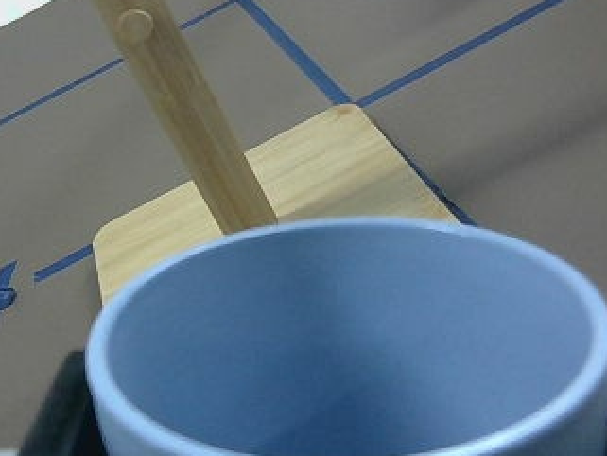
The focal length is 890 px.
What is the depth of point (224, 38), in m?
0.65
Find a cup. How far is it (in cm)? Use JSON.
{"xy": [354, 409], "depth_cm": 16.6}
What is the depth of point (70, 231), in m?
0.51
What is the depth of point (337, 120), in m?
0.47
